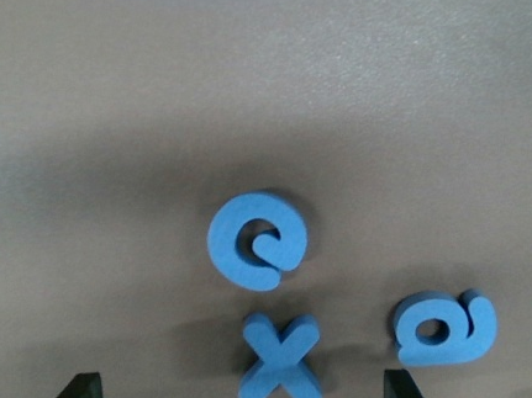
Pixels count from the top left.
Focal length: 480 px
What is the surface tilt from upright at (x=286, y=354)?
approximately 89 degrees
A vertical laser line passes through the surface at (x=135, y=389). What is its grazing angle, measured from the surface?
approximately 90 degrees
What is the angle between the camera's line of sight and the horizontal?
approximately 80 degrees
